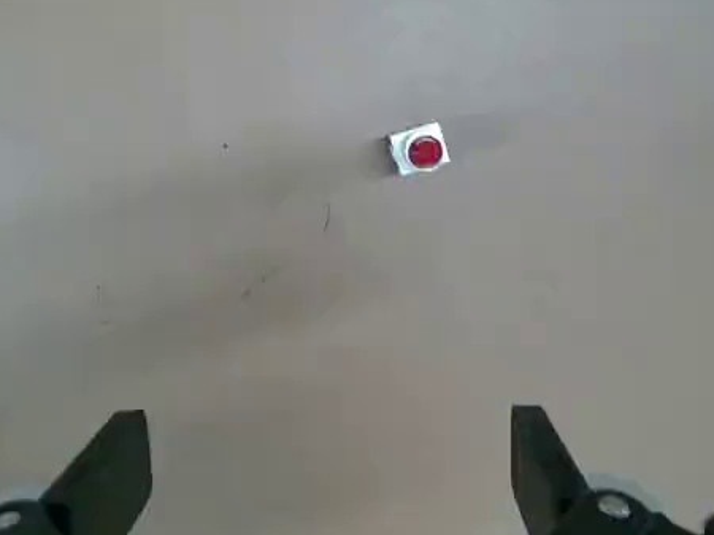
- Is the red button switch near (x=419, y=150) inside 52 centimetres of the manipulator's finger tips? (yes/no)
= yes
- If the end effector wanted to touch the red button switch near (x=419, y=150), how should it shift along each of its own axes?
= right by 4.3 centimetres, up by 5.4 centimetres, forward by 29.1 centimetres
